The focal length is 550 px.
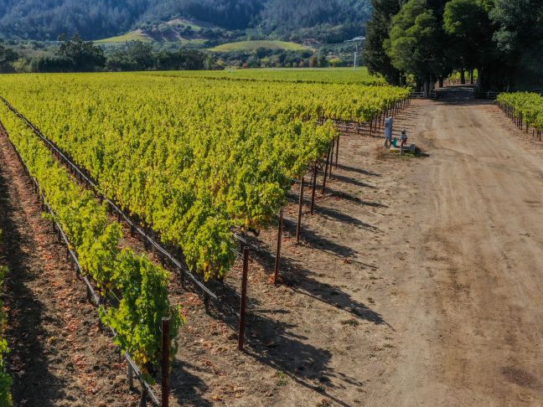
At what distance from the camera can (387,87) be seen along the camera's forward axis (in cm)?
6252

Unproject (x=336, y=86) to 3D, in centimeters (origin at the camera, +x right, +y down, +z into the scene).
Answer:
(741, -1359, 6519)

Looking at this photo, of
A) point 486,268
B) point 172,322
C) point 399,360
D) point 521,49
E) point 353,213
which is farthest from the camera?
point 521,49

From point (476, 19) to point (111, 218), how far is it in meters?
58.9

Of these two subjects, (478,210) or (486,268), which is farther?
(478,210)

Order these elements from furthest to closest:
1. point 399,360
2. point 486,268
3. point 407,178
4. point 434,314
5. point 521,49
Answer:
point 521,49 > point 407,178 > point 486,268 > point 434,314 > point 399,360

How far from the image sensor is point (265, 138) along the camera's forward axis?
77.7 ft

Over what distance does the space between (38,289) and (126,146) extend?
10.7 m

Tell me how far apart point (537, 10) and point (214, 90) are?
34.8 meters

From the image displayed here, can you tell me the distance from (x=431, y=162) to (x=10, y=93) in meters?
52.0

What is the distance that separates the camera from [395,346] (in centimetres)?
1119

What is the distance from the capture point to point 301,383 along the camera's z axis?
9851 millimetres

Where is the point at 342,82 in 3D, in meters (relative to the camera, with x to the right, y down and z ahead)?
(10.05, -17.48, 81.06)

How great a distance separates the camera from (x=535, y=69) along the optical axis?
210 feet

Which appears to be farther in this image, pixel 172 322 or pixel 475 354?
pixel 475 354

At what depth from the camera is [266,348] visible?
10.9m

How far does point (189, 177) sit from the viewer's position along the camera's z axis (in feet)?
61.3

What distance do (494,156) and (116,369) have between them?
2769cm

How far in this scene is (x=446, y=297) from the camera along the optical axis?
13525 millimetres

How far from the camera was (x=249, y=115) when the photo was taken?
36121 mm

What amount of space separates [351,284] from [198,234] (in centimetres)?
435

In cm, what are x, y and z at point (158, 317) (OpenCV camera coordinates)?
(-185, 188, 877)

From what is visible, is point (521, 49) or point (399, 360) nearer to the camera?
point (399, 360)
